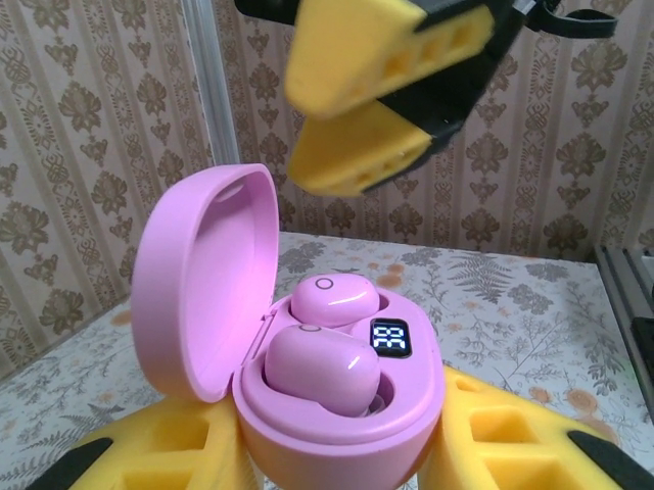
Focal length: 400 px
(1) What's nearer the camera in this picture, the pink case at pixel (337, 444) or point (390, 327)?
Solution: pink case at pixel (337, 444)
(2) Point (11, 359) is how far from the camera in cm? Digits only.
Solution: 53.4
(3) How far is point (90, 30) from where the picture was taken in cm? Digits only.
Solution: 58.8
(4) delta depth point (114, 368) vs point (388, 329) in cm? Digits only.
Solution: 41.6
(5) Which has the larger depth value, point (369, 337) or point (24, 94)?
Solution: point (24, 94)
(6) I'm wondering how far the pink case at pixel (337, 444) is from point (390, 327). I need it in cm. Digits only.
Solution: 3.3
